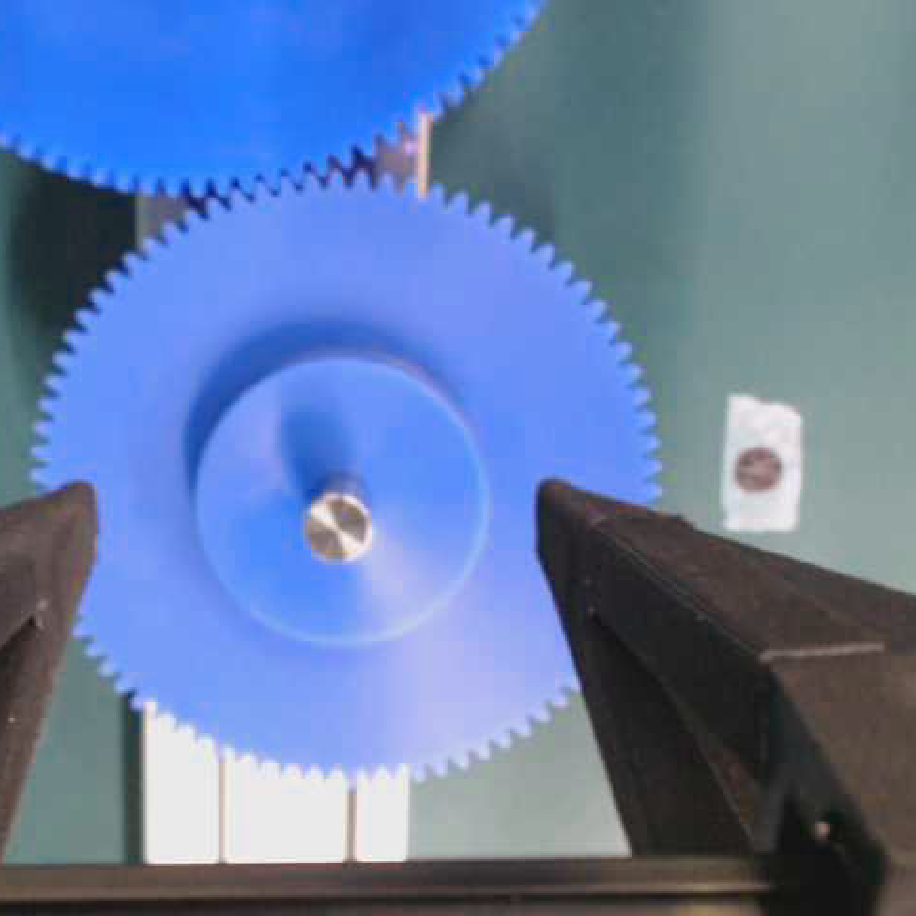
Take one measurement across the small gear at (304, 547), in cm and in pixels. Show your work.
Physical span: about 11.8 cm
Opposite edges: (221, 742), (455, 199)
Apparent span = sqrt((455 - 221)^2 + (742 - 199)^2) = 591 px
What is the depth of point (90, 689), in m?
0.299
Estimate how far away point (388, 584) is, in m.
0.230
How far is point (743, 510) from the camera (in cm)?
28.7
